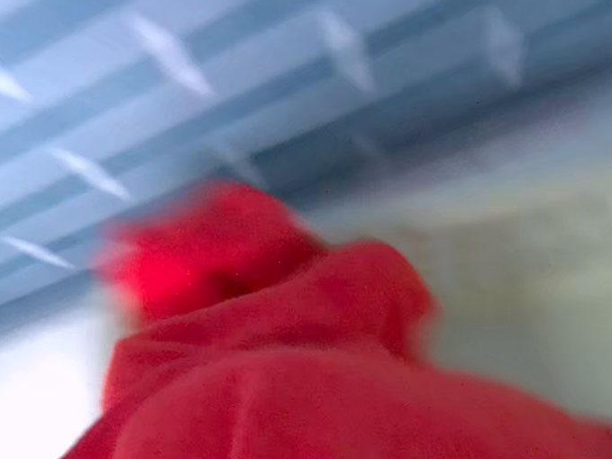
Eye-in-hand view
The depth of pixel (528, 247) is 29.1 cm.
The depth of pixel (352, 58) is 28.6 cm.
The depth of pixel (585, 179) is 29.8 cm.
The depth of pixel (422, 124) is 33.9 cm.
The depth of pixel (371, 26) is 27.5 cm.
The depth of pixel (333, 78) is 29.3 cm.
